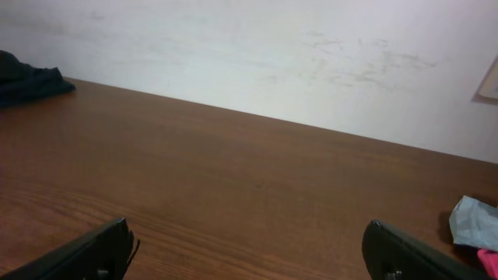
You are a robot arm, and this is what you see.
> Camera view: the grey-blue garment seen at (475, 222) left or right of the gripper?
Right
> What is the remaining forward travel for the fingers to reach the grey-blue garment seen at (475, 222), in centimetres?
Approx. 19cm
